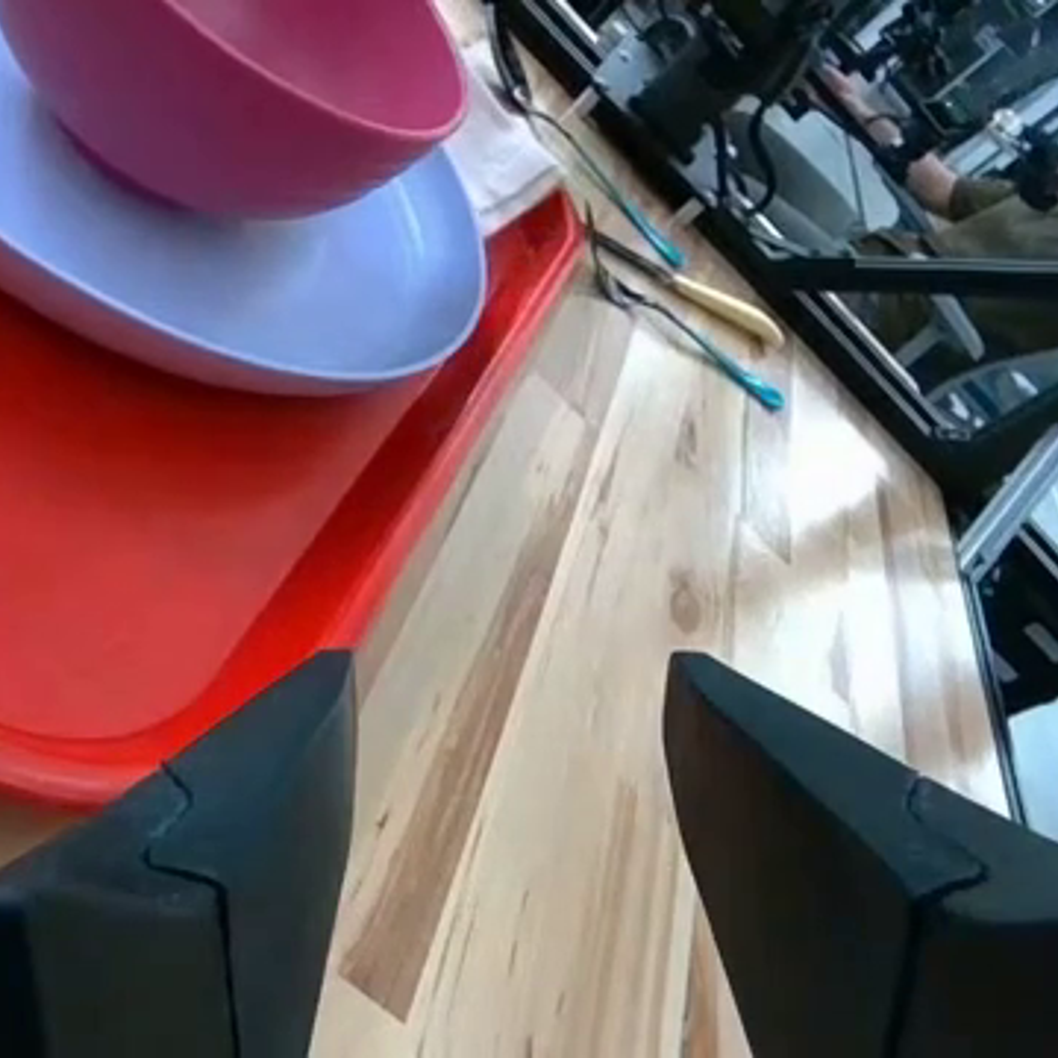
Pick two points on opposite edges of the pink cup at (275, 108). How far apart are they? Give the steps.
Physical size ≈ 12.0 cm
Endpoints: (51, 108), (462, 108)
Size in pixels = 462 - 51 = 411 px
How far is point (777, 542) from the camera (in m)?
0.501
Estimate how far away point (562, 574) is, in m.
0.357
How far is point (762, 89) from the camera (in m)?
0.649
